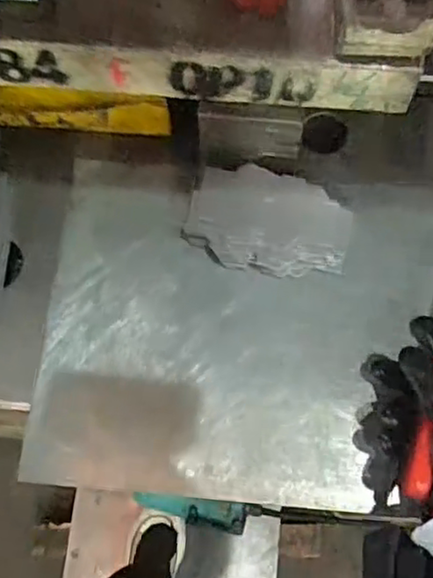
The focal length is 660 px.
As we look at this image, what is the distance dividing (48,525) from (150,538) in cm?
26.0

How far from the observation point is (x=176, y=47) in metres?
0.441

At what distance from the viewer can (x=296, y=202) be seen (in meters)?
0.517

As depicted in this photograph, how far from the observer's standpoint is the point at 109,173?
53.9 centimetres

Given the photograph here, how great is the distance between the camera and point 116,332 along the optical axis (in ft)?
1.666

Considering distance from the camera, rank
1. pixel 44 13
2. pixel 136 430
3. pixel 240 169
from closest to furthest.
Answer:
1. pixel 44 13
2. pixel 136 430
3. pixel 240 169

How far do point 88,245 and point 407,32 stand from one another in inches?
10.90

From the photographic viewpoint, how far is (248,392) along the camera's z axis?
0.494 meters

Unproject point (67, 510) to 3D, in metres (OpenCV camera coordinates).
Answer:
(-0.283, 0.420, 1.250)

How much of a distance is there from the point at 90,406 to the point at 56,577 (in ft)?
2.874

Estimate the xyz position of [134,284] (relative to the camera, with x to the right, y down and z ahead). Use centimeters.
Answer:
(-6.3, -0.3, 52.1)

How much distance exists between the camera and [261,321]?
508mm

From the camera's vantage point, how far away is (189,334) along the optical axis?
50.8 centimetres

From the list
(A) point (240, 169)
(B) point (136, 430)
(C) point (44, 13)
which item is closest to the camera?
(C) point (44, 13)

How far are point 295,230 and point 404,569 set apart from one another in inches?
9.91

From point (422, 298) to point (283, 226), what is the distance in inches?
4.82

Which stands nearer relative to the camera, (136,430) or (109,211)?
(136,430)

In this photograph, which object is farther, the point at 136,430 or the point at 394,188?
the point at 394,188

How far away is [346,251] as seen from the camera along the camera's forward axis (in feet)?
1.682

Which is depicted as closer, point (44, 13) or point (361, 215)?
point (44, 13)

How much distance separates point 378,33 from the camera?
407 mm

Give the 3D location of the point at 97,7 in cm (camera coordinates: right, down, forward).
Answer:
(-7.7, -18.2, 44.5)

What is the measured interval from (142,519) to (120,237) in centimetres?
74.6
